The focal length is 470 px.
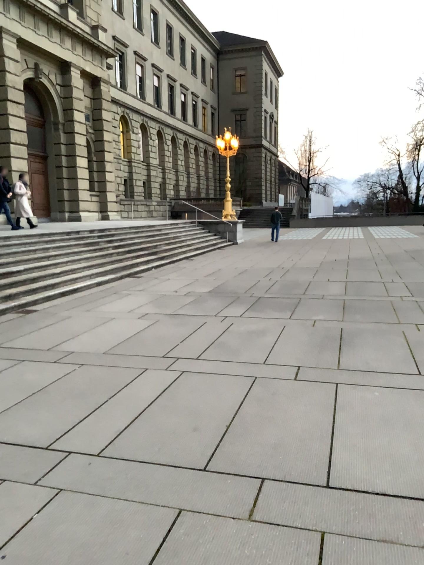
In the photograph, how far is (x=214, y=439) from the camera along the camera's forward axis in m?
3.30

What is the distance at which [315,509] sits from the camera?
2.49m

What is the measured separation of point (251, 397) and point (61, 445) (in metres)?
1.59

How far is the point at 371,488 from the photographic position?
8.79 feet

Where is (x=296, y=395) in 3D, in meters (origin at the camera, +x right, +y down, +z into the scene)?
(0.73, 1.02, 4.05)

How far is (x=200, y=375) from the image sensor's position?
4.62m

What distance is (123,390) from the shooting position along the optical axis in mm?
4250

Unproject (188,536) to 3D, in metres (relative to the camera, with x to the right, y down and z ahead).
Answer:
(-0.12, 1.28, 2.32)

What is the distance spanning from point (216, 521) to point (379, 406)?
1.90m

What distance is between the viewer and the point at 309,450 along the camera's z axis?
3107mm

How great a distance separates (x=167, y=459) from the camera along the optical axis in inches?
120

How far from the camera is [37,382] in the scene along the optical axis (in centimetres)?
452

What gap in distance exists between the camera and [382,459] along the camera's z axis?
2.98 m

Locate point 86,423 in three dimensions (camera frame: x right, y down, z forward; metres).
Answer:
(-0.95, 1.12, 3.58)

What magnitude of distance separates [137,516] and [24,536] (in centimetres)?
56
